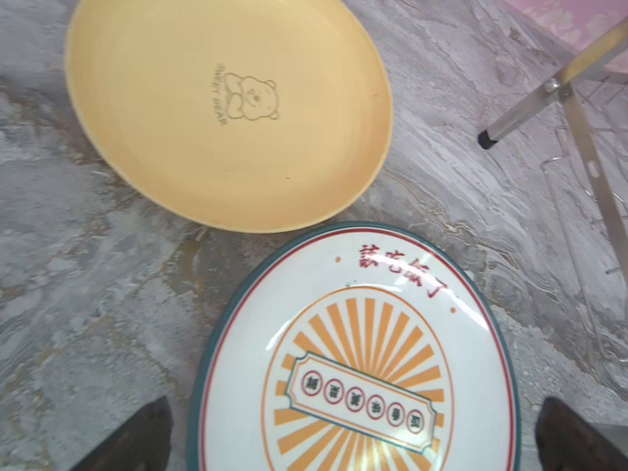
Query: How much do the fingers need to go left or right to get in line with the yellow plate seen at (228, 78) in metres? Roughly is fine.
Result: 0.08 m left
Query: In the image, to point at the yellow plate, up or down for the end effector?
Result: Up
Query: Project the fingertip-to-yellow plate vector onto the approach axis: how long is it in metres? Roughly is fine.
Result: 0.21 m
